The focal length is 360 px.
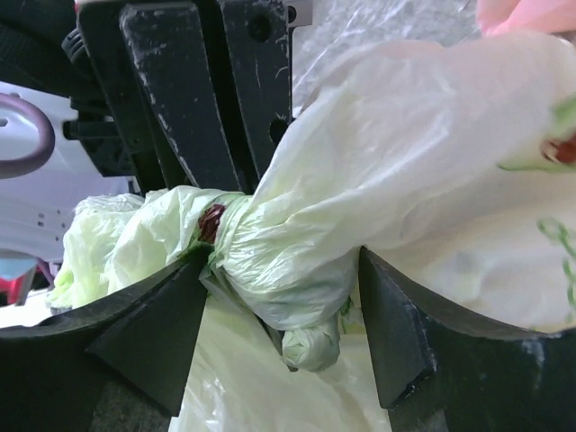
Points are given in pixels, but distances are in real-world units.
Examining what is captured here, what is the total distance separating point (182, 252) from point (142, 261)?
15mm

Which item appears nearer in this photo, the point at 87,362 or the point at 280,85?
the point at 87,362

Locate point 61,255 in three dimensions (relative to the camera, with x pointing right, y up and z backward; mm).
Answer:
(-292, -51, -439)

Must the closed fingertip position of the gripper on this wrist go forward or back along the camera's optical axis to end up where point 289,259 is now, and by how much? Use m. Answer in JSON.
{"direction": "back", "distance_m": 0.036}

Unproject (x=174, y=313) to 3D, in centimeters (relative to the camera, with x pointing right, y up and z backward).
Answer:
(-3.7, -3.1, -10.8)

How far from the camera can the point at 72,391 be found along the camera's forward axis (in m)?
0.062

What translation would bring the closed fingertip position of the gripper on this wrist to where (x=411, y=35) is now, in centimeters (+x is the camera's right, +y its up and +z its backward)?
(10.9, 17.8, -16.4)

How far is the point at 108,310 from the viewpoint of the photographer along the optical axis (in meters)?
0.084

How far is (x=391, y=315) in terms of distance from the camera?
0.098m

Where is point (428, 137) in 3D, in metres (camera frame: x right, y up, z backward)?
(0.045, 0.026, -0.120)

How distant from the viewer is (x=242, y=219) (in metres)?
0.115

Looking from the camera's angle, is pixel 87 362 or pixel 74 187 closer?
pixel 87 362

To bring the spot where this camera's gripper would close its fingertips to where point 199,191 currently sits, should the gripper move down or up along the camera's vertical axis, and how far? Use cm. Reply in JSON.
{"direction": "up", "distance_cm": 2.6}

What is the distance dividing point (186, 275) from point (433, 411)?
8.4 cm

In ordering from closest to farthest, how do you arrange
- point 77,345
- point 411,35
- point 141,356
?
point 77,345, point 141,356, point 411,35

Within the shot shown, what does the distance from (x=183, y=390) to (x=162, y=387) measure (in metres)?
0.021

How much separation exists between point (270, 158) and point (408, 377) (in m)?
0.078

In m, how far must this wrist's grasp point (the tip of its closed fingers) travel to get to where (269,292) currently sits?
0.037

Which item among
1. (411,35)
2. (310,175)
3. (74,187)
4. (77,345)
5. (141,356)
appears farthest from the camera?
(74,187)

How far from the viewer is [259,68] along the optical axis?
11.2 cm

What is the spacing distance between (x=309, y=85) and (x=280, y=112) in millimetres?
296

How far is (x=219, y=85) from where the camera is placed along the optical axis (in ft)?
0.368

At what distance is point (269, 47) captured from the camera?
11.1 centimetres

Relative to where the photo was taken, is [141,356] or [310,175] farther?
[310,175]

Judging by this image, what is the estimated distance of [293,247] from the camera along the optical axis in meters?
0.115

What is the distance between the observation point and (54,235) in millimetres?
417
